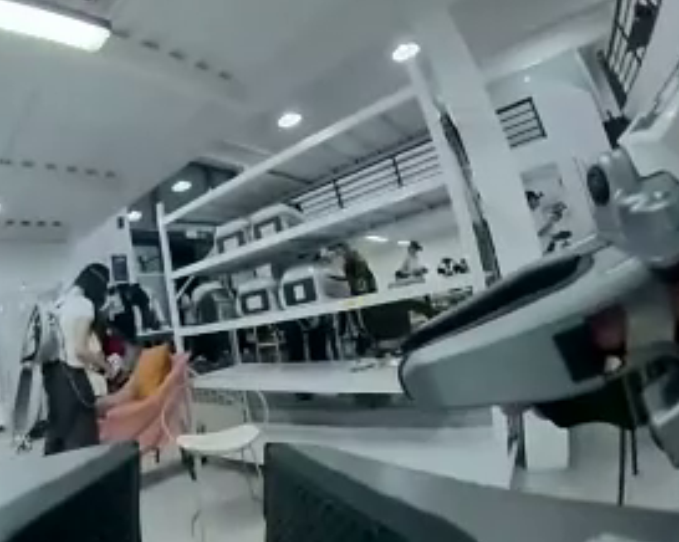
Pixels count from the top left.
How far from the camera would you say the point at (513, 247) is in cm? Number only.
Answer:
199
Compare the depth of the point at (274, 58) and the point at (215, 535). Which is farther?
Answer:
point at (274, 58)
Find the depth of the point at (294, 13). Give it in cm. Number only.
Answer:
230
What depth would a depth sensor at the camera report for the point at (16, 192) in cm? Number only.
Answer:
312
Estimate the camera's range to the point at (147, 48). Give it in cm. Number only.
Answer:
208
